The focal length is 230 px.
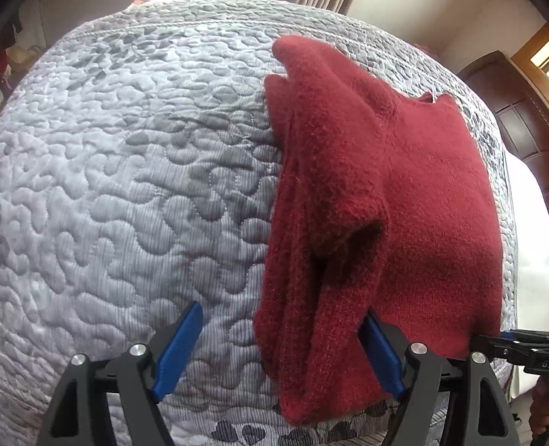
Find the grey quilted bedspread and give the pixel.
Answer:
(126, 180)

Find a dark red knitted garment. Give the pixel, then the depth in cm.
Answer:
[409, 194], 12.8 cm

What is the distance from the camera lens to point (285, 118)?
0.538 ft

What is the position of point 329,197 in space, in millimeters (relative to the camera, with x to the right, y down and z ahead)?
(22, -10, 89)

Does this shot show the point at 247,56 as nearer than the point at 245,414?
No

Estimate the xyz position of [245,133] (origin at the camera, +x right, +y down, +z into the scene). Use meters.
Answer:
(-0.023, -0.071, 0.173)

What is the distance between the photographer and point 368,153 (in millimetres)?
110

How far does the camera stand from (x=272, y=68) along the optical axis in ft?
0.705

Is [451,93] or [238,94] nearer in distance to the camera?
[238,94]

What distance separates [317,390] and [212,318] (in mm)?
77

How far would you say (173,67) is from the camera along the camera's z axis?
193 millimetres

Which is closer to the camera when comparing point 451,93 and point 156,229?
point 156,229

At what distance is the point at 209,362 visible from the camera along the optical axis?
0.385ft

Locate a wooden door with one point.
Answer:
(533, 134)

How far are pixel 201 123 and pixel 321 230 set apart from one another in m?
0.138

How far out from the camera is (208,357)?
4.65 inches

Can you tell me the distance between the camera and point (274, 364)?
0.106 metres

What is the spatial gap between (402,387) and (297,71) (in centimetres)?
15.7

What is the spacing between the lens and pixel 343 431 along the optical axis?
11.9 centimetres

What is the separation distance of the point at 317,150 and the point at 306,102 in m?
0.031
